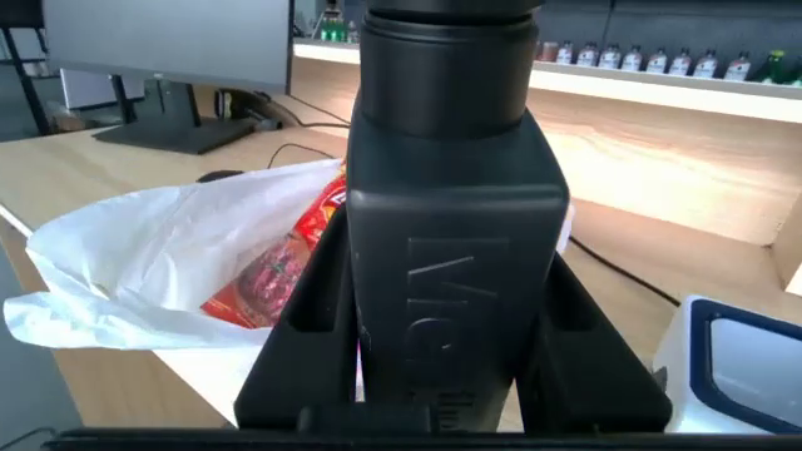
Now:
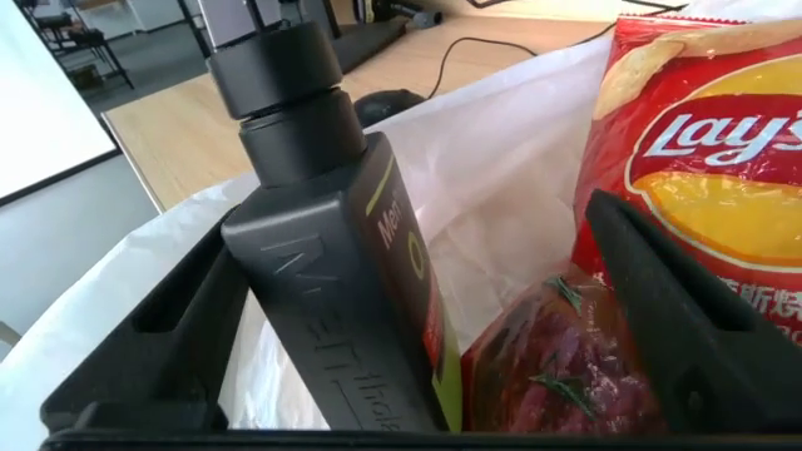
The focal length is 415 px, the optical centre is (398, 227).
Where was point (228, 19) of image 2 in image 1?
[91, 87]
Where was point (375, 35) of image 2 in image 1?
[230, 129]
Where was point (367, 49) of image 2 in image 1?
[220, 138]
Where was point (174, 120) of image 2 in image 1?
[30, 165]
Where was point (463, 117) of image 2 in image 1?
[256, 187]
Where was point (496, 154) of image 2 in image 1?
[274, 208]
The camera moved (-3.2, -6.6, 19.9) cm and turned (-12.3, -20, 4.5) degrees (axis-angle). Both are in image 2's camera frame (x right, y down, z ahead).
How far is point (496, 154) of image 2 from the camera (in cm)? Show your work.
Match in image 1: (274, 208)
Lens distortion: small
With the camera's turn undone = (274, 208) rotated by (12.3, 20, -4.5) degrees = (417, 122)
Disparity in x = 417 - 496 = -79 px
Pixels from centre = 417 - 398 = 19 px
Depth = (focal length * move right - pixels from centre * move ahead) / disparity = (415 * (-3.2) - 19 * 19.9) / (-79) = (-1328 - 378.1) / (-79) = -1706.1 / (-79) = 21.6 cm
